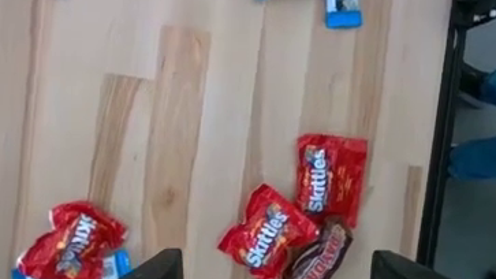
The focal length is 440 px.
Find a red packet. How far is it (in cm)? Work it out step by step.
Position in the image: (276, 230)
Edges: (245, 264), (292, 206)
Apparent span = sqrt((292 - 245)**2 + (264 - 206)**2) = 75 px
True span ~ 6.6 cm
Distance from the camera = focal length * true span / apparent span = 440 * 6.6 / 75 = 38.7 cm
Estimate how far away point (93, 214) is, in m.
0.369
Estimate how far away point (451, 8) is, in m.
0.431
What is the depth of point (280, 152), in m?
0.405
